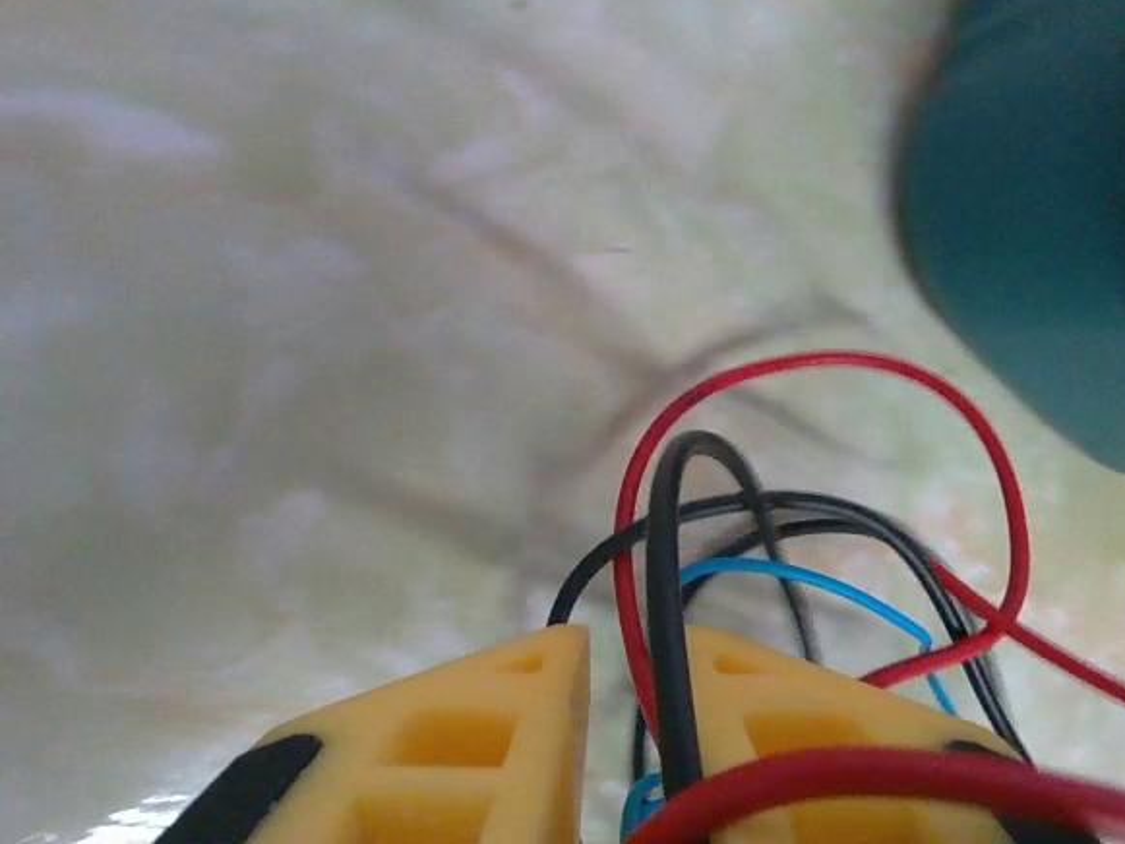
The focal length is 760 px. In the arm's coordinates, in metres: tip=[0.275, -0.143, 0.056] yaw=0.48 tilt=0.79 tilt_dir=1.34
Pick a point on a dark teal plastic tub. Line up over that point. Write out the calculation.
Dark teal plastic tub: pixel (1069, 177)
Spot straight below the gripper: (493, 562)
Error right in the picture ≈ 0.091 m
Error up in the picture ≈ 0.071 m
Picture right, in the arm's axes = (cos(yaw), sin(yaw)) = (cos(0.48), sin(0.48)) = (0.887, 0.462)
Picture up, in the arm's axes = (-sin(yaw), cos(yaw)) = (-0.462, 0.887)
Move = error right × picture right + error up × picture up = 0.091 × (0.887, 0.462) + 0.071 × (-0.462, 0.887) = (0.048, 0.105) m
New position = tip + move = (0.275, -0.143) + (0.048, 0.105) = (0.323, -0.038) m
Distance to move = √(0.048² + 0.105²) = 0.115 m
Lined up to begin with (within 0.02 m)? 0.115 ≥ 0.02, so no
